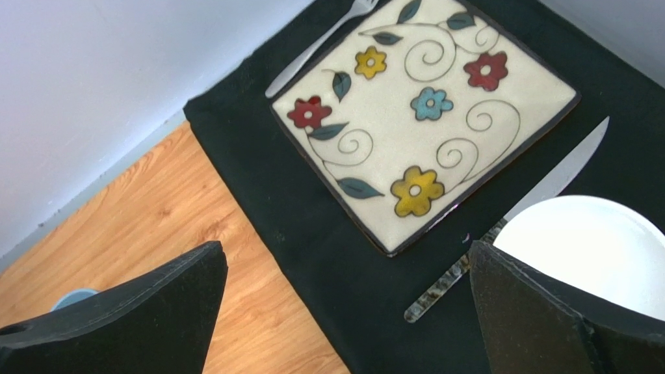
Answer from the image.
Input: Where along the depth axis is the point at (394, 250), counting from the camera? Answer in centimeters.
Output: about 34.9 centimeters
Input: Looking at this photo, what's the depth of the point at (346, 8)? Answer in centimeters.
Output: about 47.3 centimeters
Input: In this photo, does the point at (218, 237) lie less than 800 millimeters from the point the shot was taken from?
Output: yes
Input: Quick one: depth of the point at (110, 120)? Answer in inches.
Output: about 19.6 inches
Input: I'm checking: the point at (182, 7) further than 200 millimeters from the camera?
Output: yes
